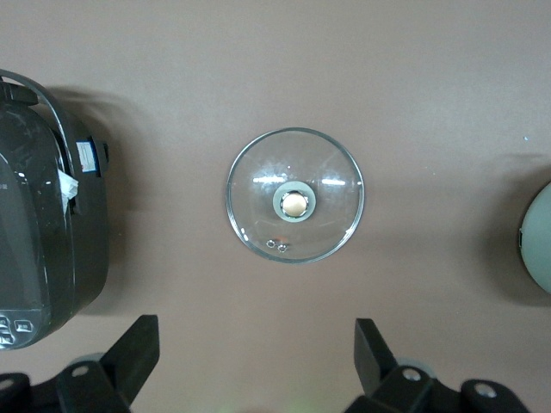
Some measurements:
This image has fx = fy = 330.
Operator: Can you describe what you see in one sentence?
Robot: I see a round glass lid with a central knob on a plain pale surface, with a dark appliance on the left, part of a pale green object on the right, and my gripper's fingers at the bottom.
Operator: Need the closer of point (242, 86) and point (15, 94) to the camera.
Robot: point (15, 94)
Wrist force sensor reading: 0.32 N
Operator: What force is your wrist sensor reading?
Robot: My wrist force sensor is reading 0.32 N.
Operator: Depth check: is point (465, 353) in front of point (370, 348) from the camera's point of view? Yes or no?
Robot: no
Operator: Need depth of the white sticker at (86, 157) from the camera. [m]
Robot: 0.495m
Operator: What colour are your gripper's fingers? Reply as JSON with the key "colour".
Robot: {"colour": "black"}
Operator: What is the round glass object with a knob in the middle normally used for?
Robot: It is a lid, normally used to cover a pot or pan.
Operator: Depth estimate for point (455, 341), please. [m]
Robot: 0.625m
